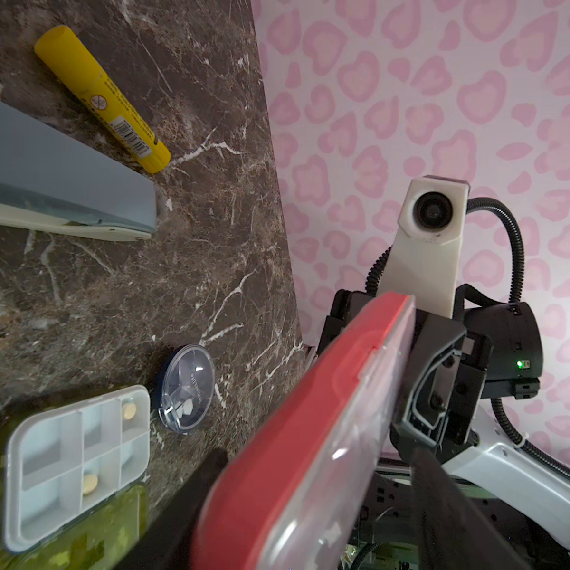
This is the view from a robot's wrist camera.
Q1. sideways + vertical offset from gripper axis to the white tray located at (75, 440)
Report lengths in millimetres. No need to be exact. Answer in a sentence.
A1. Move the gripper 150 mm left and 82 mm down.

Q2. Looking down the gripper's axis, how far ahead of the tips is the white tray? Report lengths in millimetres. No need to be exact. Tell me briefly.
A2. 73 mm along the approach axis.

